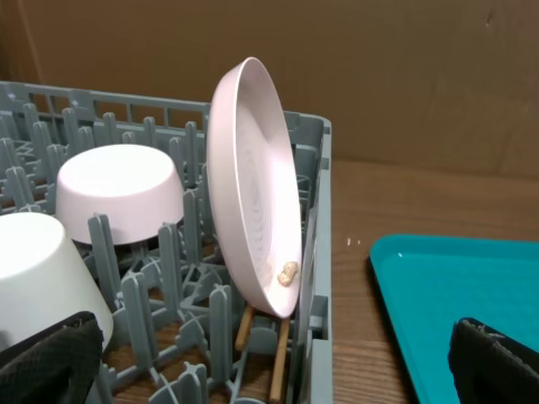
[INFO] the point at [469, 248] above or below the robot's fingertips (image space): above
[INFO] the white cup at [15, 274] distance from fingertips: 150 mm
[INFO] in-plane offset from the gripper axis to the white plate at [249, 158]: 23 mm to the left; 28 mm down
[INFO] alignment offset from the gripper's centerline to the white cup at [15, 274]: 127 mm to the left; 36 mm down
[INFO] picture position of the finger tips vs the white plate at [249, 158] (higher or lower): lower
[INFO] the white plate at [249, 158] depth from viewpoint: 302 mm
